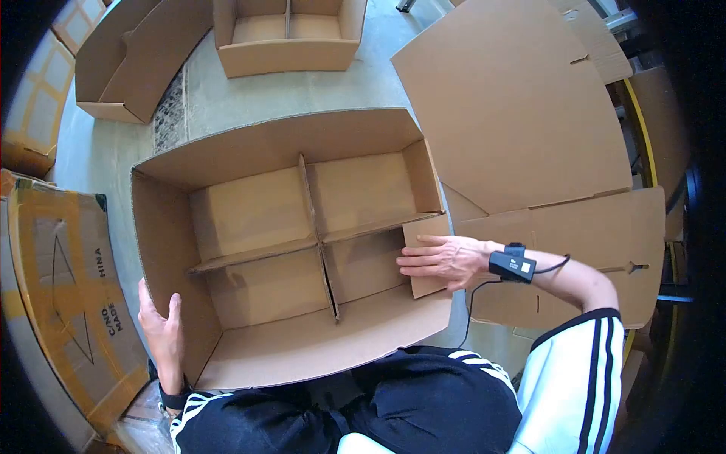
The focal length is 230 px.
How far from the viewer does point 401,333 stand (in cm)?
31.9

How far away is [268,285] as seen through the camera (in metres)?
0.436

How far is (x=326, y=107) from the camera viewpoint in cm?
49.7

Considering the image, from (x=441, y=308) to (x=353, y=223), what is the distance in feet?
0.772

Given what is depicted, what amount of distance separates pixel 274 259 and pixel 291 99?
1.178 ft

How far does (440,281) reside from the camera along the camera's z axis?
1.287ft

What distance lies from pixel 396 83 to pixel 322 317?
1.995 feet

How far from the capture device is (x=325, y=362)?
0.919ft

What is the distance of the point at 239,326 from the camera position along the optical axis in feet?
1.350

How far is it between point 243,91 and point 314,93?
0.564 feet

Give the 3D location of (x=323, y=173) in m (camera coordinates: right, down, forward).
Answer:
(-0.048, -0.099, 0.468)

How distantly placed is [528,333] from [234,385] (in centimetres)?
104.0

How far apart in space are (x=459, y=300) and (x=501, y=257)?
1.220 feet

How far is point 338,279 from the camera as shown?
1.539ft

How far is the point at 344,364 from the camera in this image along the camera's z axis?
0.269 metres

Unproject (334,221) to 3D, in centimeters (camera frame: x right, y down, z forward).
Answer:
(-2.5, -0.1, 46.8)

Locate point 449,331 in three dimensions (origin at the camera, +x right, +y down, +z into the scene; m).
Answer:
(0.292, 0.310, 0.562)

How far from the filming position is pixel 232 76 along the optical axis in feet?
1.432
